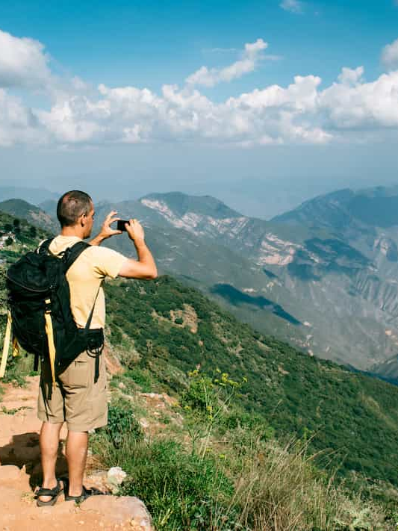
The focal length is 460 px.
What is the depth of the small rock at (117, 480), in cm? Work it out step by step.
Opposite edges: (116, 466), (116, 493)
Physical span ≈ 23.2 cm
Span in pixels = 493 − 466 = 27 px
Distance from the camera = focal length × physical span / span in pixels = 460 × 23.2 / 27 = 395.3 cm
